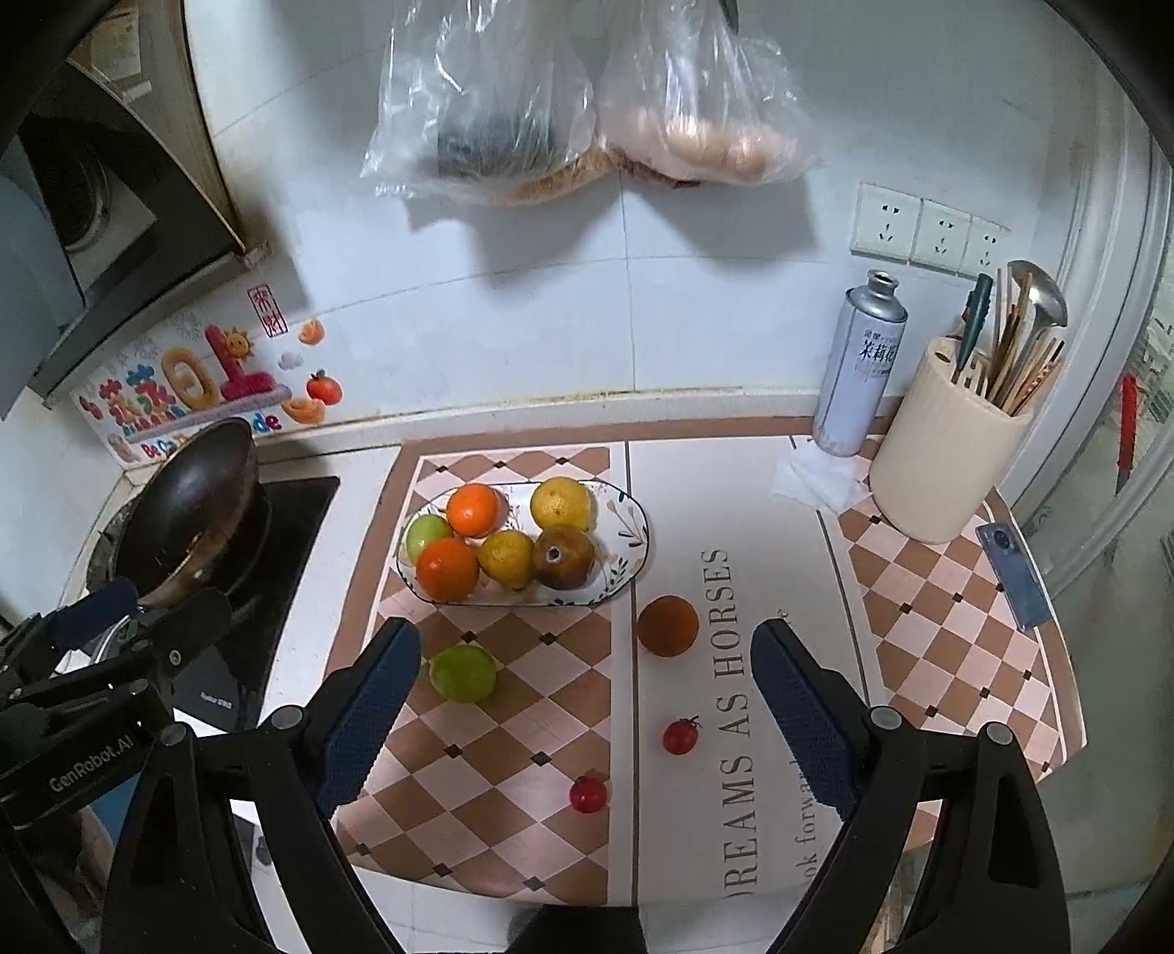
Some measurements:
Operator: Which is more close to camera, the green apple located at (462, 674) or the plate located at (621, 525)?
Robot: the green apple
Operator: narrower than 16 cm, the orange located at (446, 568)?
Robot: yes
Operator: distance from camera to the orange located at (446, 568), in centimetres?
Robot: about 41.4 cm
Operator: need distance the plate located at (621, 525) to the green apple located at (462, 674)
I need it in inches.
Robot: about 9.0 in
